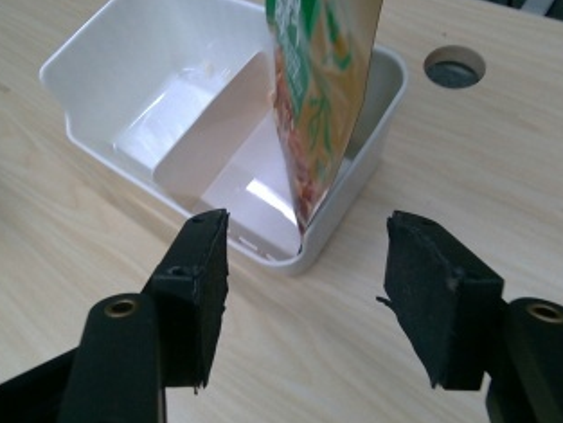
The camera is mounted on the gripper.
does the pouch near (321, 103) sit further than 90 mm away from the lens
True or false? True
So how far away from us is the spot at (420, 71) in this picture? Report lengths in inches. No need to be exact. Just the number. 13
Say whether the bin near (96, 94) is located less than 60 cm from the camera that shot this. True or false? True
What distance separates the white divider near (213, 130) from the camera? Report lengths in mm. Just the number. 288
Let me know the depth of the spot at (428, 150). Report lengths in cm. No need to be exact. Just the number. 31
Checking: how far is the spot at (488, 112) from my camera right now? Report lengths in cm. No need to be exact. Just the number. 32
